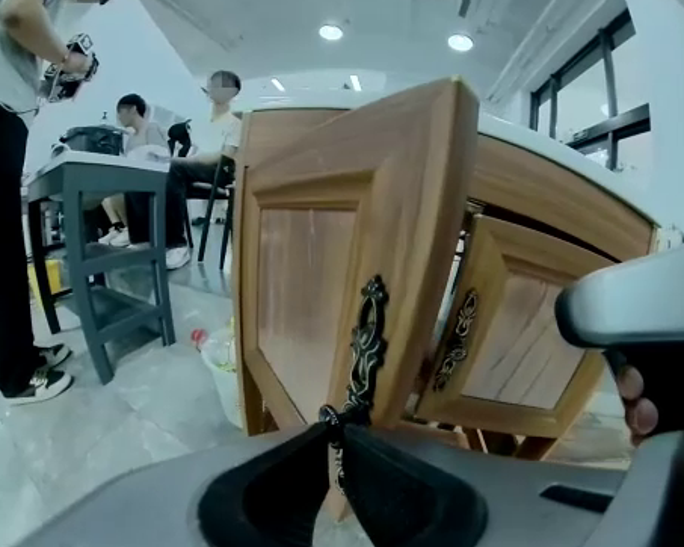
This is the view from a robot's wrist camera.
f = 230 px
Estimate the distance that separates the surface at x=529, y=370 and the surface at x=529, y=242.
About 17.4 centimeters

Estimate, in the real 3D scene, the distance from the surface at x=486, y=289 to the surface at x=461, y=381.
About 13.0 centimeters

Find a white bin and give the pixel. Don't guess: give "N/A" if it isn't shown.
x=218, y=358

